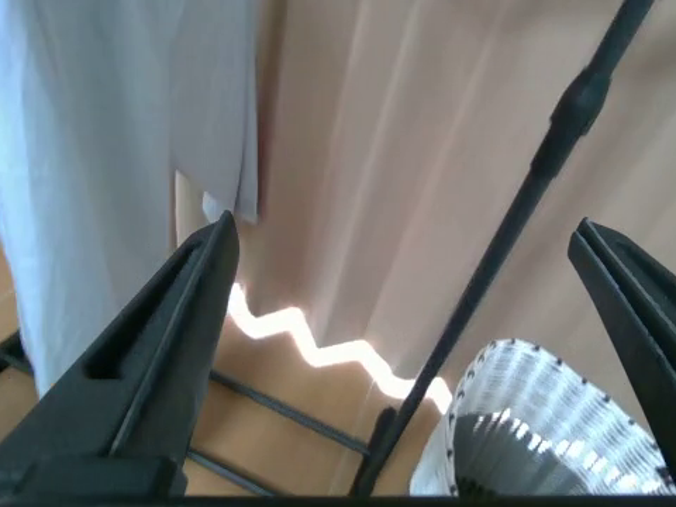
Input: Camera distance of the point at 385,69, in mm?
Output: Estimated at 679 mm.
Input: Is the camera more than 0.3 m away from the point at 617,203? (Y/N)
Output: Y
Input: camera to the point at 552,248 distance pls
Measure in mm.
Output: 782 mm or so.
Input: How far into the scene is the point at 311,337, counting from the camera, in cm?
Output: About 102.7 cm from the camera.
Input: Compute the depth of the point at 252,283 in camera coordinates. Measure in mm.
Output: It's about 1065 mm away.
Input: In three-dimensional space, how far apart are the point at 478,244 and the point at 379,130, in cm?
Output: My estimate is 26.8 cm.
